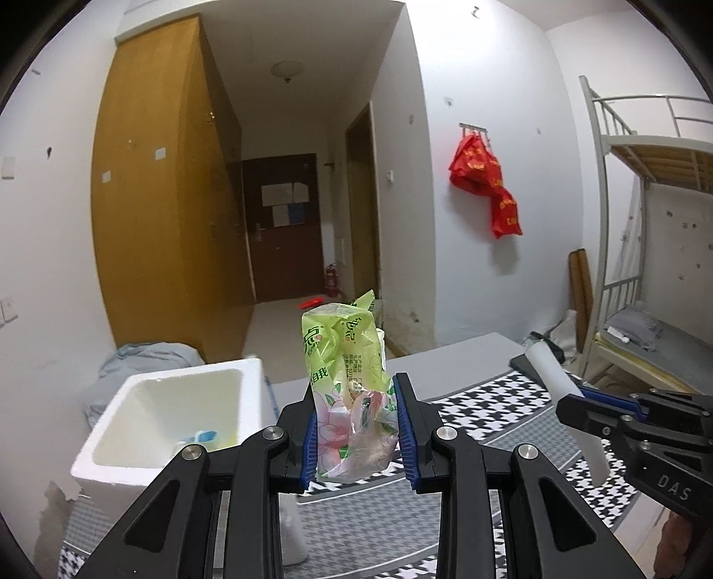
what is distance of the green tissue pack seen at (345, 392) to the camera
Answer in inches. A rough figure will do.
It's about 4 in away.
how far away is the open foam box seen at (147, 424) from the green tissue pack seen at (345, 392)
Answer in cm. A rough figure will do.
Just about 29 cm.
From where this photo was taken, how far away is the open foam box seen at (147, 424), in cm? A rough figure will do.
23 cm from the camera.
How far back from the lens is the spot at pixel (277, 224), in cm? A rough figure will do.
The camera is 355 cm from the spot at pixel (277, 224).
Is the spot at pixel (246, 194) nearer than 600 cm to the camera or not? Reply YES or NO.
YES
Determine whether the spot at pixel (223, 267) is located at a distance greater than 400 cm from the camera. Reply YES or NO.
NO
